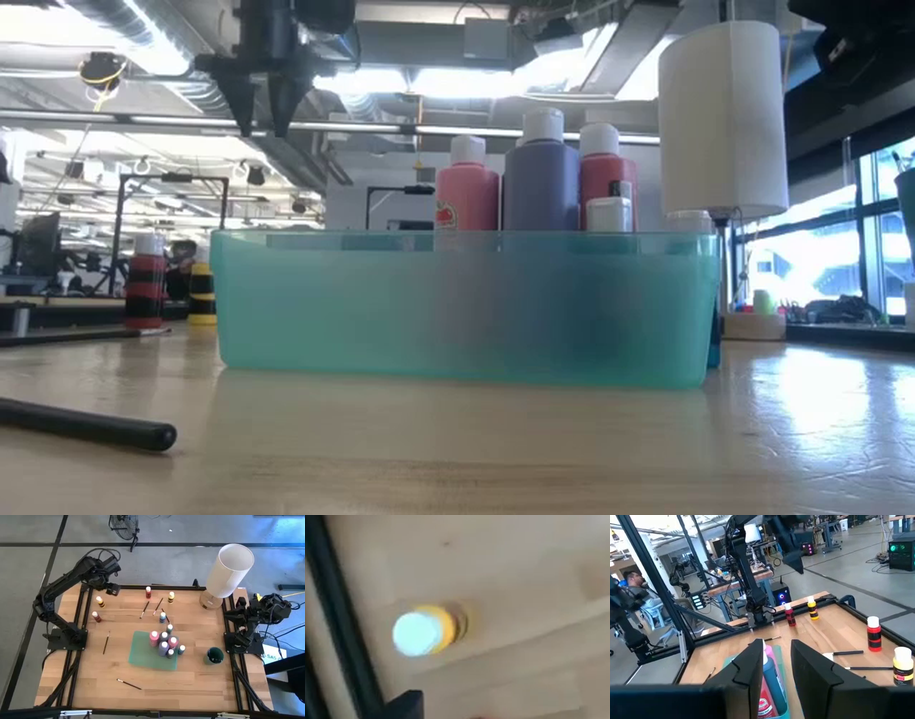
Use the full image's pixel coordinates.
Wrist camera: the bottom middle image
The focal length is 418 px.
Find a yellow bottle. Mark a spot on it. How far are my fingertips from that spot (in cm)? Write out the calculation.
Where the fingertips would meet: pixel (518, 710), depth ≈ 11.0 cm
Yellow bottle: pixel (421, 630), depth ≈ 25.5 cm
Forward = object depth − fingertip depth = 25.5 − 11.0 = 14.5 cm
Right of the fingertips ≈ -4.6 cm
Down from the fingertips ≈ -2.3 cm
Total distance = √(forward² + right² + down²) = √(14.5² + (-4.6)² + (-2.3)²) = 15.4 cm
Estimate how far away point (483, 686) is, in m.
0.352
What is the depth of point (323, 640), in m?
0.370
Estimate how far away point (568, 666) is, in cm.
33.9
